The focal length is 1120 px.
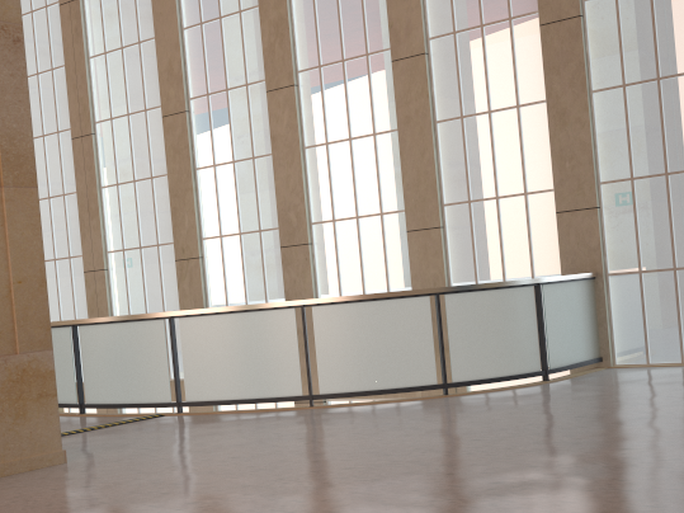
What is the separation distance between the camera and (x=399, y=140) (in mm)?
23399

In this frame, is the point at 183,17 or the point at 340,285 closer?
the point at 340,285

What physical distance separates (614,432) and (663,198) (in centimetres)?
858

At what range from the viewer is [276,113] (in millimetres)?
25210

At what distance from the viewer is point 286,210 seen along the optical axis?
82.4 feet

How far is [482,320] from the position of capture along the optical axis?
18611 millimetres

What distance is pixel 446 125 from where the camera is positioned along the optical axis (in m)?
22.9

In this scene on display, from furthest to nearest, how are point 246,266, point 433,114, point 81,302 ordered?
point 81,302, point 246,266, point 433,114

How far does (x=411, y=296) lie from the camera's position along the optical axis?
18.3 metres

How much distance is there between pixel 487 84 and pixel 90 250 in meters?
11.8

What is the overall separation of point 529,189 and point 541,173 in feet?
1.26

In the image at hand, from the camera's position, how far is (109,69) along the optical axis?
2841cm

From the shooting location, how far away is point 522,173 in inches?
867

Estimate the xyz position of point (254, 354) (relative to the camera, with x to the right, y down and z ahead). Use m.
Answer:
(-1.45, 1.62, 18.45)

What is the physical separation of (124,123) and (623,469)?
20.1m

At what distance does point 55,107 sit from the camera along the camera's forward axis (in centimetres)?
2960

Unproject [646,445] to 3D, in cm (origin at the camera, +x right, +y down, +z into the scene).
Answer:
(312, 195, 1181)

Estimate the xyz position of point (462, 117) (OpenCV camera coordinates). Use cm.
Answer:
(236, -274, 2268)

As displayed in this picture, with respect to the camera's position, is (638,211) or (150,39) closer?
(638,211)

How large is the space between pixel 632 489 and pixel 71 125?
2238 centimetres

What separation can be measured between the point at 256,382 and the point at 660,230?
7.75m

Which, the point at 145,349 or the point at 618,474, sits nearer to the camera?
the point at 618,474

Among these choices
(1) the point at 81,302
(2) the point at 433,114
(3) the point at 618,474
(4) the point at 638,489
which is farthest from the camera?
(1) the point at 81,302
